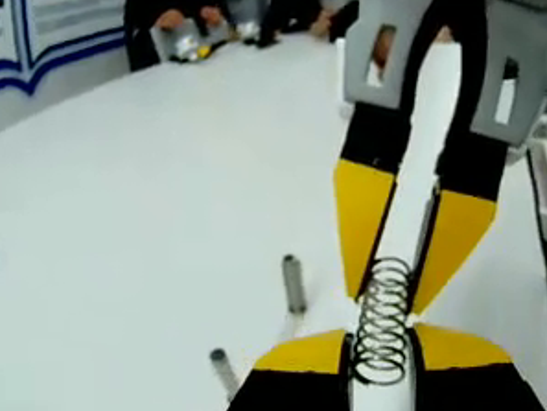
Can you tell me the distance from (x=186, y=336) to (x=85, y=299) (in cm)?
12.5

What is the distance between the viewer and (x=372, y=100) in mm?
129

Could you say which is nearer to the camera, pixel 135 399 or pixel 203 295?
pixel 135 399

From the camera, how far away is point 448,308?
30.3cm

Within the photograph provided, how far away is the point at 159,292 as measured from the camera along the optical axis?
364mm

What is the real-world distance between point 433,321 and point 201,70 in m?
1.052

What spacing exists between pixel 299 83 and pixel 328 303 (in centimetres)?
72.1

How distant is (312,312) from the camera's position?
32.7cm

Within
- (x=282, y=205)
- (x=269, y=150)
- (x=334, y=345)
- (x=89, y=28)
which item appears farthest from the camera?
(x=89, y=28)

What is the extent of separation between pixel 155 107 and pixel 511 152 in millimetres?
848

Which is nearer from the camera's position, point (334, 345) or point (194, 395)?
point (334, 345)

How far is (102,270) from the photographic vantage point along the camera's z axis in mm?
396

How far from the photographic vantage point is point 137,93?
99.6 cm

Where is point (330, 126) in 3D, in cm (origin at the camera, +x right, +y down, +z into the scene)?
(9.9, -13.9, 67.3)

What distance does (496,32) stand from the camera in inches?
4.65

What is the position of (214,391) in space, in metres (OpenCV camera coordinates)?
(-0.051, 0.139, 0.270)

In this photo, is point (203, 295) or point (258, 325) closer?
point (258, 325)

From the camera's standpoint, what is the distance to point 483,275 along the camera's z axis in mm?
326

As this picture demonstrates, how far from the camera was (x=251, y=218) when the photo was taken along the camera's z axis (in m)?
0.456

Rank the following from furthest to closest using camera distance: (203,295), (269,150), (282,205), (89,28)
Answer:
(89,28) > (269,150) > (282,205) > (203,295)

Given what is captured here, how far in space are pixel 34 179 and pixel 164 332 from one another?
45.1 centimetres

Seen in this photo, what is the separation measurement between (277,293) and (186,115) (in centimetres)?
55.3

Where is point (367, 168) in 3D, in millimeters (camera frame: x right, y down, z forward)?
(31, -12, 127)
